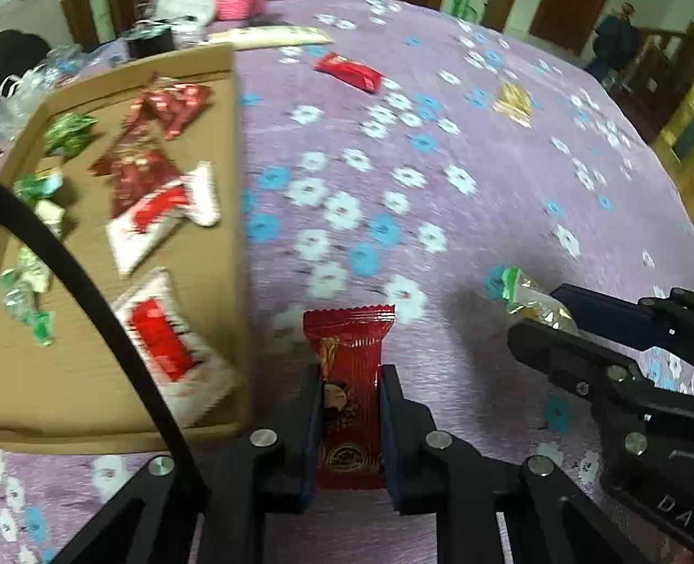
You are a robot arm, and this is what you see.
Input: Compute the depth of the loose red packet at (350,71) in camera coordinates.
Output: Roughly 26.8 cm from the viewpoint.
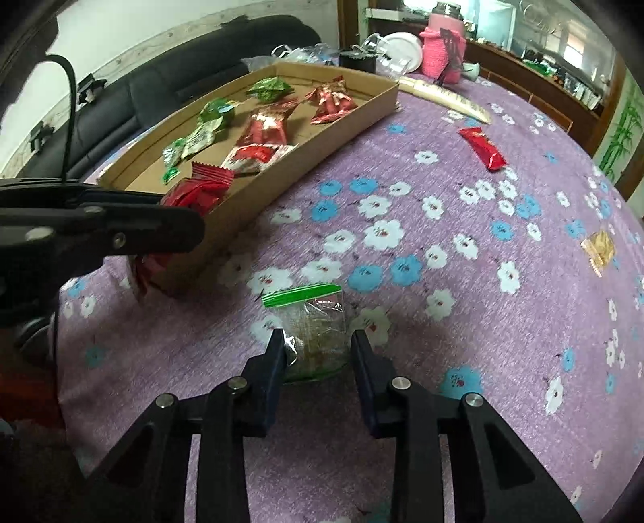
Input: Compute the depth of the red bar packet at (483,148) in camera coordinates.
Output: Roughly 18.6 cm from the viewpoint.
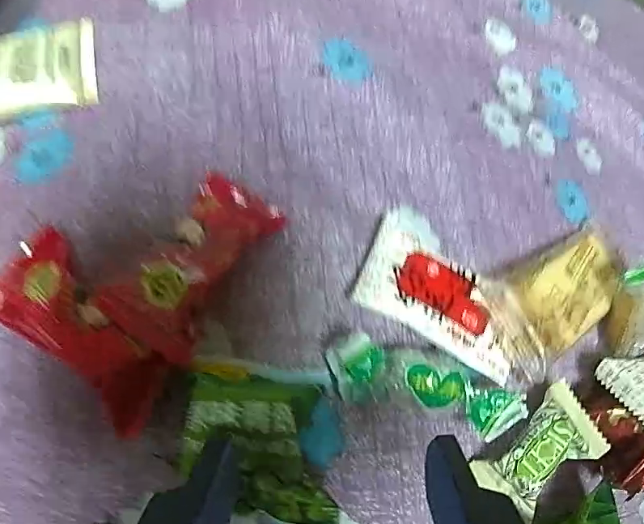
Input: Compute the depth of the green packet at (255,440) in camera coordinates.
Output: Roughly 14.4 cm from the viewpoint.
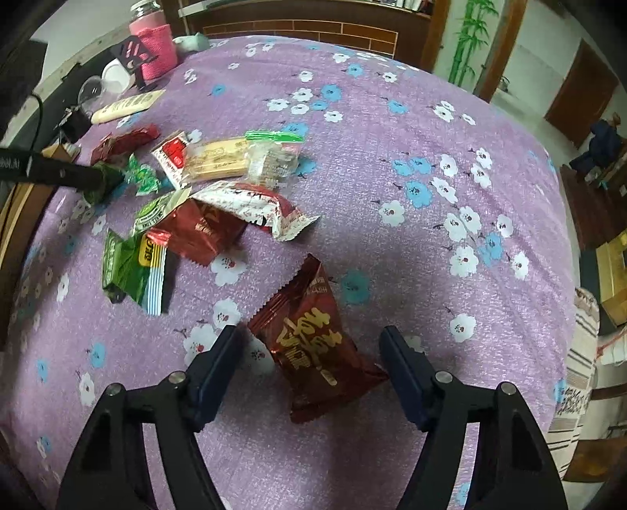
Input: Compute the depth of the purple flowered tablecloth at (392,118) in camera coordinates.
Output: Roughly 18.3 cm from the viewpoint.
